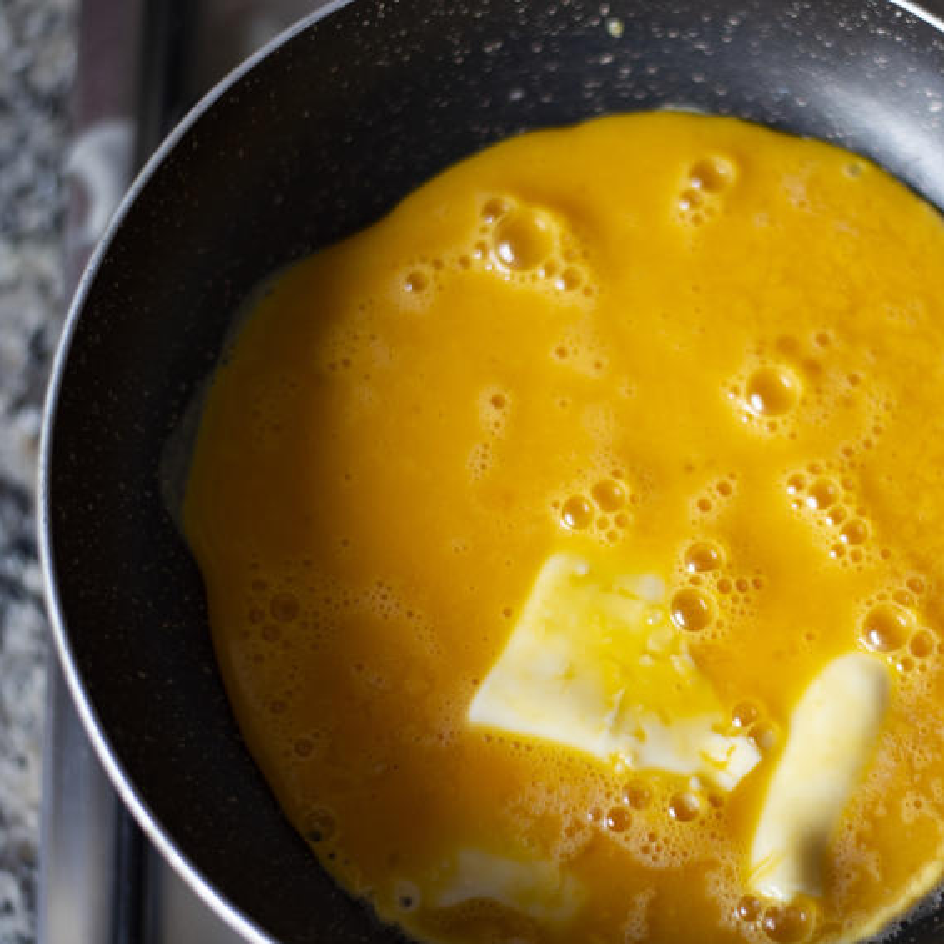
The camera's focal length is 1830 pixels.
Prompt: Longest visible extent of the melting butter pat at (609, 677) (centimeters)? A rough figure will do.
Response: Approximately 5 cm.

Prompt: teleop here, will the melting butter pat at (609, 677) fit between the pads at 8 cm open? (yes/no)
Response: Yes.

